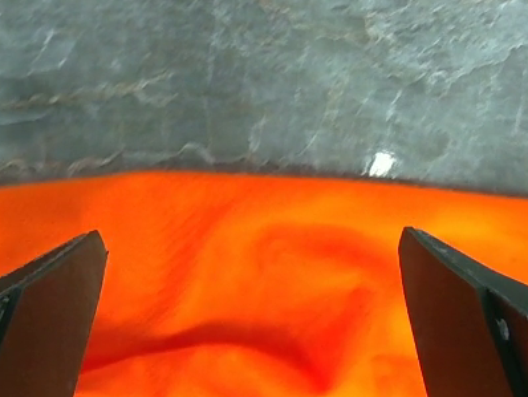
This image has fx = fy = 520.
Distance between end-effector fingertips and the orange cloth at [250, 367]? Use inches. Roughly is fine. Tell me briefly. 2 in in a straight line.
